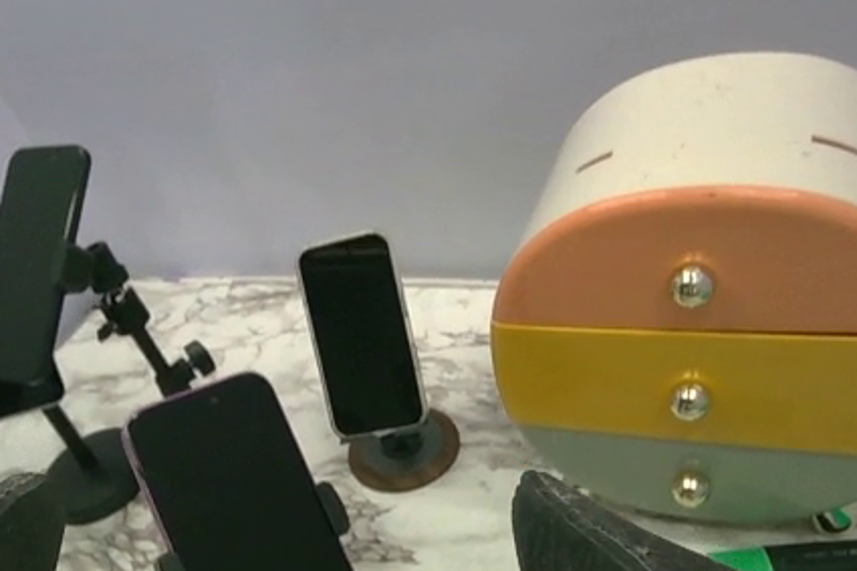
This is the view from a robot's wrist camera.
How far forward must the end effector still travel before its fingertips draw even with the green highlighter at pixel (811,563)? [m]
Around 0.14 metres
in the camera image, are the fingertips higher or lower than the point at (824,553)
Higher
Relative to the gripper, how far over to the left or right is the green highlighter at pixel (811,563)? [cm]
30 centimetres to the right
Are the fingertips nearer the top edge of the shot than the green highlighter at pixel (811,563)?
Yes
